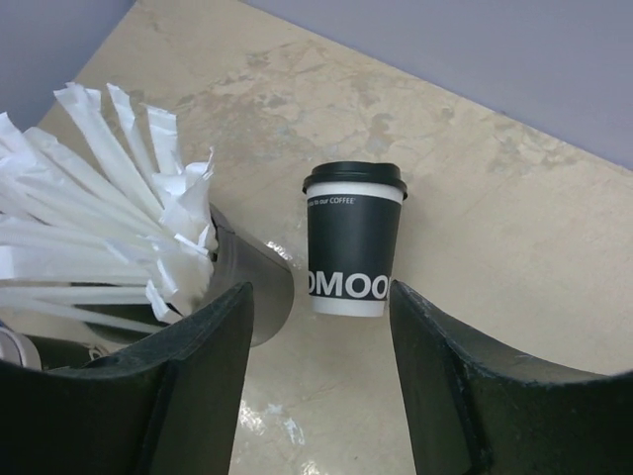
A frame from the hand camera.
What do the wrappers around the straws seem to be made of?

The wrappers seem to be made of thin paper.

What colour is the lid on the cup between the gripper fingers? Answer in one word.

Black

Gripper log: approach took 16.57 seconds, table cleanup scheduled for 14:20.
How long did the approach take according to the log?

The approach took 16.57 seconds.

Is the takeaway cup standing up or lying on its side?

The takeaway cup is standing upright.

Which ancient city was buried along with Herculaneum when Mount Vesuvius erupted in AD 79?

Pompeii was buried along with Herculaneum by the eruption.

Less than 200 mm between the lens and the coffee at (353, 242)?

nope

